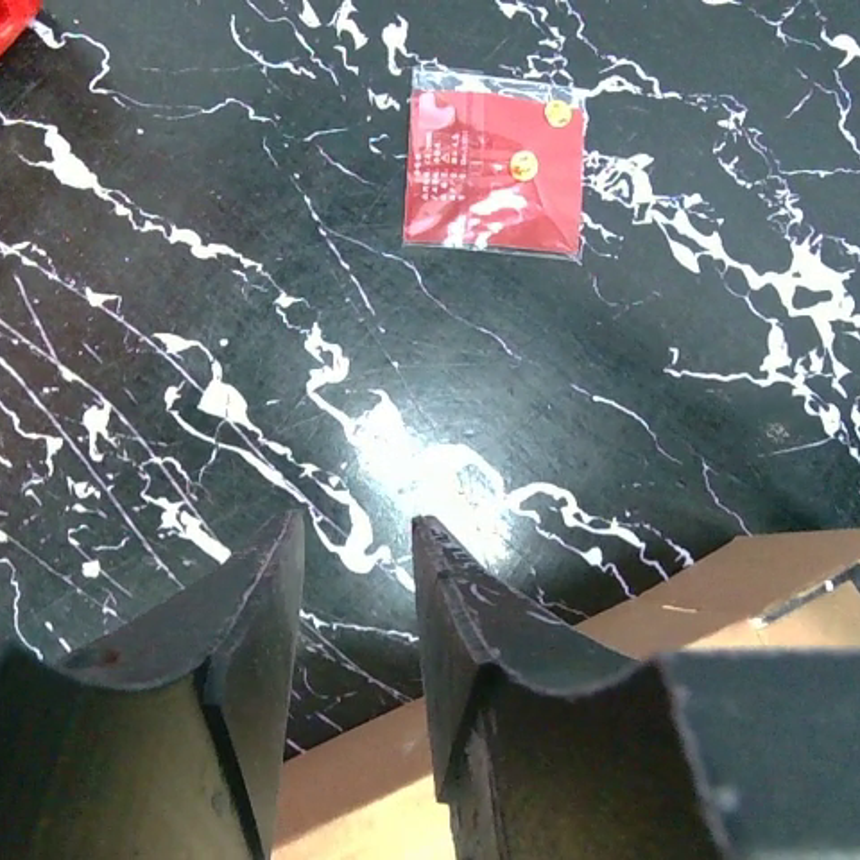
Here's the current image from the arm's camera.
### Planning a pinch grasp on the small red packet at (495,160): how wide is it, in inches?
2.7 in

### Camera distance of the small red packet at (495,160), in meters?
0.269 m

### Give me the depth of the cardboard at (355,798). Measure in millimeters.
187 mm

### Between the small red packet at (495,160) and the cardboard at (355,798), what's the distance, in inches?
8.9 in

